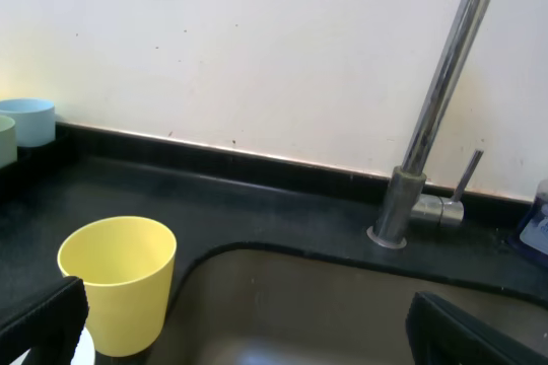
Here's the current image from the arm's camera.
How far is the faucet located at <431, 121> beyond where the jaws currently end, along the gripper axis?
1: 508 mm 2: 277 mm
2: 277 mm
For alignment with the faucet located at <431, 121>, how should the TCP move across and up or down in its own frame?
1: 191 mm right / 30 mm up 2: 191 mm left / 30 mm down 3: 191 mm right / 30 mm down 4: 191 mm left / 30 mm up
3: 191 mm right / 30 mm down
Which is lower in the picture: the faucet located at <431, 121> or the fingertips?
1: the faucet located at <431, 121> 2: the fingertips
2: the fingertips
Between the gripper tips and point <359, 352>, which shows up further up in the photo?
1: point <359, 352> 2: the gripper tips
2: the gripper tips
